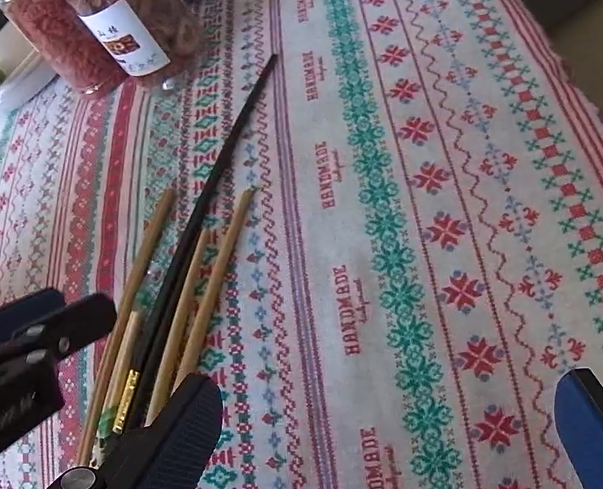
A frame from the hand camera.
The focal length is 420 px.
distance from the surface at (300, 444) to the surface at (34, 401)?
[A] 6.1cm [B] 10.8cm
B

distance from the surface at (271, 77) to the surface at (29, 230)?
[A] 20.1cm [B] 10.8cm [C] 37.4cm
A

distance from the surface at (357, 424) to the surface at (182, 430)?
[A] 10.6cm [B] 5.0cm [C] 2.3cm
A

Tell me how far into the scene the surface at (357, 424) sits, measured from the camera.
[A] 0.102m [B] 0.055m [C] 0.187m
C

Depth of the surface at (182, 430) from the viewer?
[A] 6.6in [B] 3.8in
B

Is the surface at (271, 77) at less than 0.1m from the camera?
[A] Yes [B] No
B

